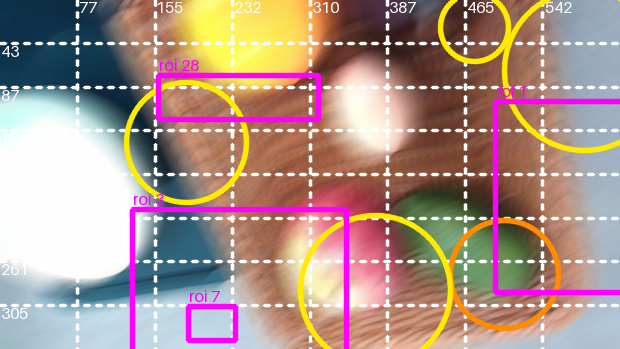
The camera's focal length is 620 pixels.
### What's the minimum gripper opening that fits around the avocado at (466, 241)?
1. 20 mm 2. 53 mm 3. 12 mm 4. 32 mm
2. 53 mm

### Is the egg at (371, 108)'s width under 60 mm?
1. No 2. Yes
2. Yes

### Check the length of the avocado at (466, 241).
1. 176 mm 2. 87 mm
2. 87 mm

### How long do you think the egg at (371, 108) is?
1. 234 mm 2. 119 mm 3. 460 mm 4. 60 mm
4. 60 mm

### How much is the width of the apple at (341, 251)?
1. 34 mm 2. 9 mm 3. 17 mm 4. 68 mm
4. 68 mm

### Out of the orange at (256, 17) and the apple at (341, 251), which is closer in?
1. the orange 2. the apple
1. the orange

